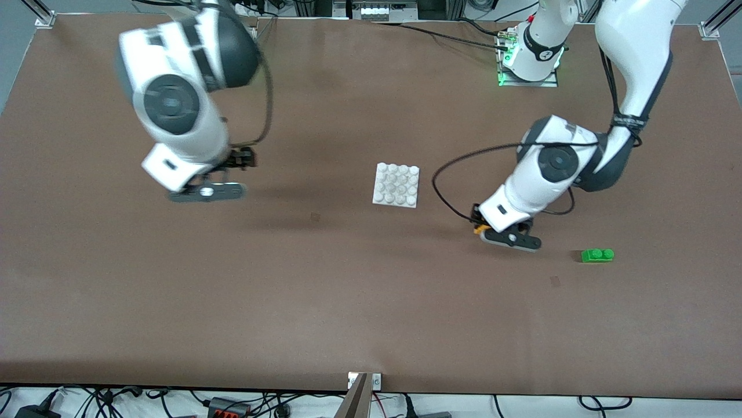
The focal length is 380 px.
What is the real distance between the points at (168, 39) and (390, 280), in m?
0.766
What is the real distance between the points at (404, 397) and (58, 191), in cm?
116.7
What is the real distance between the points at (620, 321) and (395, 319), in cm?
60.2
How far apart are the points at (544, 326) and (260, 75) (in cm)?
116.2
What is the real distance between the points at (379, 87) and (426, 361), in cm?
84.3
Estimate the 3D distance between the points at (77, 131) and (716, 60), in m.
2.140
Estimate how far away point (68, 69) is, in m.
1.277
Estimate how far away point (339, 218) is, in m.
1.108
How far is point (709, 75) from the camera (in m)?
1.274
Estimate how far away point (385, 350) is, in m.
0.992
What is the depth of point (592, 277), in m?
1.052
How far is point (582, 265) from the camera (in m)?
1.060
